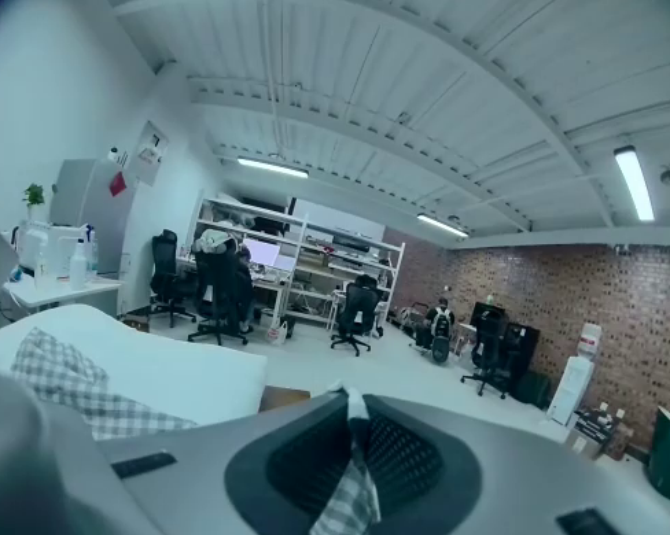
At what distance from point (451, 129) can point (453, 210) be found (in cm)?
217.6

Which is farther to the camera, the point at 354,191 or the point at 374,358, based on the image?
the point at 354,191

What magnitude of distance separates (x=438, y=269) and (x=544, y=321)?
3.134 meters

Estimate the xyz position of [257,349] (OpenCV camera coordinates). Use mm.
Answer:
(-934, 940, 2250)

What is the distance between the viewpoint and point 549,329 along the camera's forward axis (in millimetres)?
1972

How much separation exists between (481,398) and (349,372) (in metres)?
1.753

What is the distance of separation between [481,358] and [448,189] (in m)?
2.692

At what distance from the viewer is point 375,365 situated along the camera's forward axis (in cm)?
249.0

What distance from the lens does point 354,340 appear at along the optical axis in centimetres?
294.7

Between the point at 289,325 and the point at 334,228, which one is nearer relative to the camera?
the point at 289,325

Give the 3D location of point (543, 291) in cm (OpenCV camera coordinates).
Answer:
(323.6, 27.7, 225.9)

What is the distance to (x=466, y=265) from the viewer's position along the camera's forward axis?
4.165 metres

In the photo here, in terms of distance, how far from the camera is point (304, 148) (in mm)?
3172

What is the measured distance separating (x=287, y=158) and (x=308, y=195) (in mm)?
846

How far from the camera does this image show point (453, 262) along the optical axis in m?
4.610

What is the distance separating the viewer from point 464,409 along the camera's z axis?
5.327 ft

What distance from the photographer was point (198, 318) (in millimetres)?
2597

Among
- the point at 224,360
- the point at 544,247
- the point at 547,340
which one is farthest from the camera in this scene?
the point at 544,247

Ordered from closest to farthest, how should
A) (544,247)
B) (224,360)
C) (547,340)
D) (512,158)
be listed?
(224,360) < (512,158) < (547,340) < (544,247)

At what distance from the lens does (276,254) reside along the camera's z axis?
3.235 metres

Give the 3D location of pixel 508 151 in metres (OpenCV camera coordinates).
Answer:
(1.869, -1.374, 1.692)

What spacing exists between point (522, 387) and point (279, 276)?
12.501ft

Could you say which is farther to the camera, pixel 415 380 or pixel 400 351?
pixel 400 351
